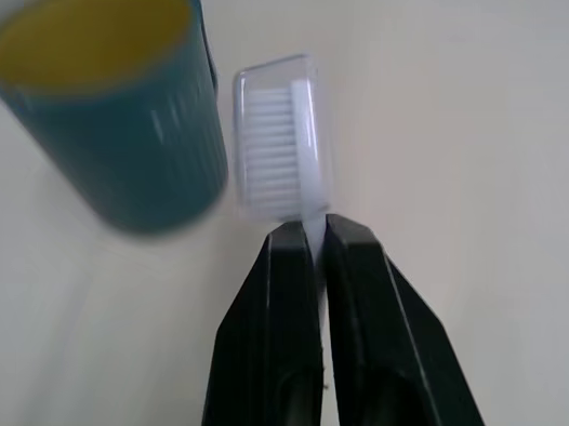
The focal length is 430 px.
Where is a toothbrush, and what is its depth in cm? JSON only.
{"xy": [280, 144], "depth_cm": 10.1}
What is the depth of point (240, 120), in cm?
10.4
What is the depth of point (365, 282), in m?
0.069
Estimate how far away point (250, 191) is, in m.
0.100
